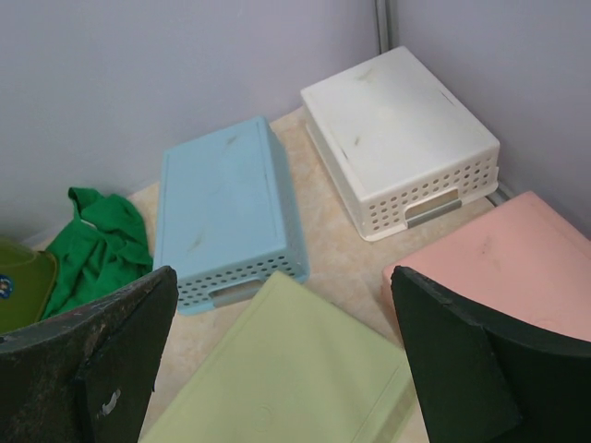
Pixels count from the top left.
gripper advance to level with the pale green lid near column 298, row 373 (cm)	3.9
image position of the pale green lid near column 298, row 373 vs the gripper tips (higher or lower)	lower
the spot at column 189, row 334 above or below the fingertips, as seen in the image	below
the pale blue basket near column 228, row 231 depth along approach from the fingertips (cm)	22.6
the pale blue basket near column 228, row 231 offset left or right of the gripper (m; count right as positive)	-0.085
